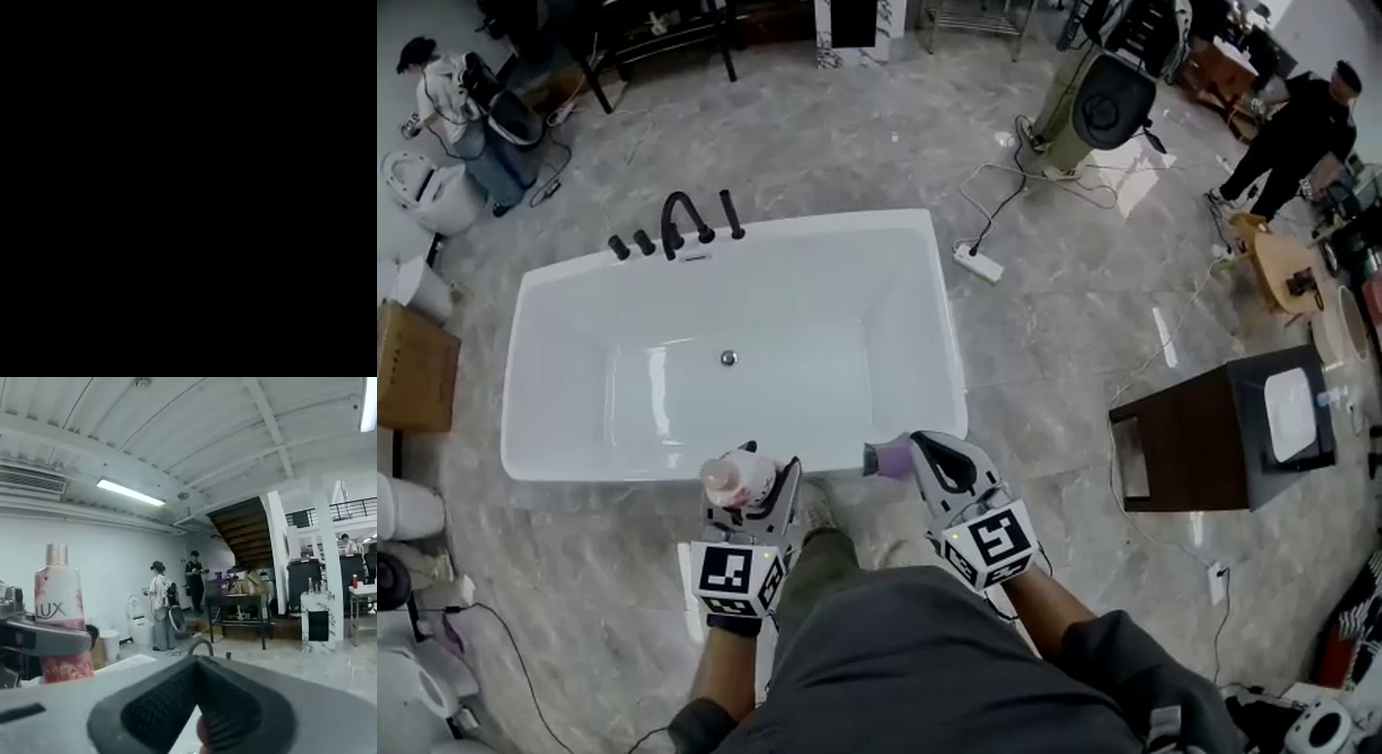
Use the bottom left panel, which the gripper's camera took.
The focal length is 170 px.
<question>What depth does the camera see point (315, 631) at? In m, please. Roughly is fine.</question>
<answer>Somewhere near 1.9 metres.</answer>
<question>What depth does the camera see point (239, 451) at? In m, please. Roughly is fine.</question>
<answer>Somewhere near 2.2 metres.</answer>
<question>What depth does the camera see point (193, 610) at? In m, please. Roughly is fine.</question>
<answer>Somewhere near 4.6 metres.</answer>
<question>What depth does the camera see point (315, 465) at? In m, please. Roughly is fine.</question>
<answer>Somewhere near 2.2 metres.</answer>
<question>What depth does the camera see point (96, 429) at? In m, please. Roughly is fine.</question>
<answer>Somewhere near 1.5 metres.</answer>
